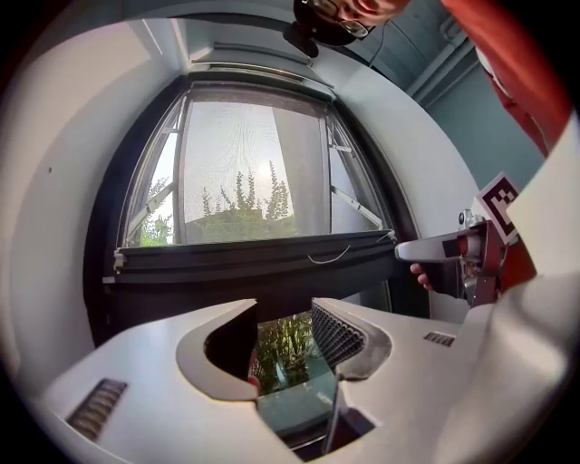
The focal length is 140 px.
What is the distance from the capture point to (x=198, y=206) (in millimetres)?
474

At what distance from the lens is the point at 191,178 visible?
17.77 inches

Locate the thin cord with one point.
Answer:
[326,262]

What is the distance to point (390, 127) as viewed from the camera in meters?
0.350

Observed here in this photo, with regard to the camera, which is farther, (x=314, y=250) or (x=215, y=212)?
(x=215, y=212)

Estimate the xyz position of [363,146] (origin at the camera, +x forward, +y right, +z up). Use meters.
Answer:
(0.444, 0.293, 0.335)

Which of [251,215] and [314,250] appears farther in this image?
[251,215]

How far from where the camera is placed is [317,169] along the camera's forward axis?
0.649 metres

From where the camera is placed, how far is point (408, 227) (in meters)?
0.339

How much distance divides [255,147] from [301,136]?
0.245 metres

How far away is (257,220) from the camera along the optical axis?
566mm

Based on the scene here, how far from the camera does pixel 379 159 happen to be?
409 mm

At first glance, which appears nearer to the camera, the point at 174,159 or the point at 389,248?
the point at 389,248

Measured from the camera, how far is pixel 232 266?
0.193 m

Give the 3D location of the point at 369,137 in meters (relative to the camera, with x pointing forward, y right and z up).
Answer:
(0.432, 0.319, 0.376)

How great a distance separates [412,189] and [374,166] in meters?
0.159

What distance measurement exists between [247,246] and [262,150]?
1.674 ft

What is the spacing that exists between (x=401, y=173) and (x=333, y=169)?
0.336 meters
